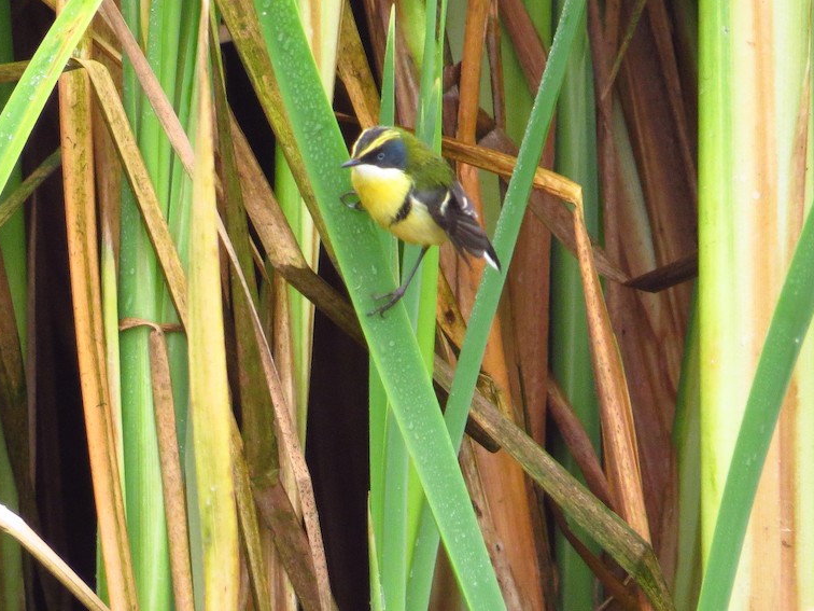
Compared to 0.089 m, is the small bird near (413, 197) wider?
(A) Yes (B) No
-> B
